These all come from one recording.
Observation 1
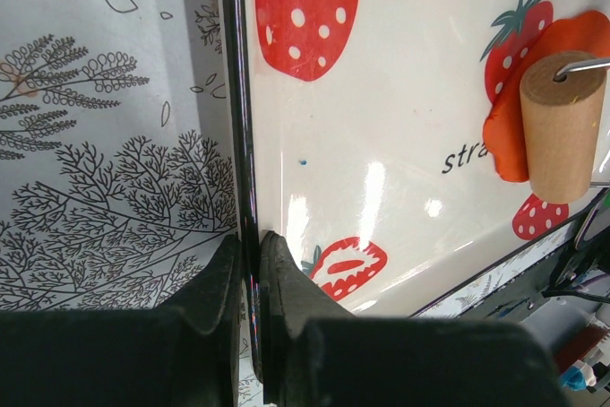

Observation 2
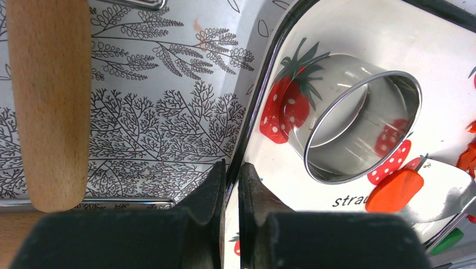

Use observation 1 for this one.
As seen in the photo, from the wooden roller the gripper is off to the left.
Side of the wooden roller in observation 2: left.
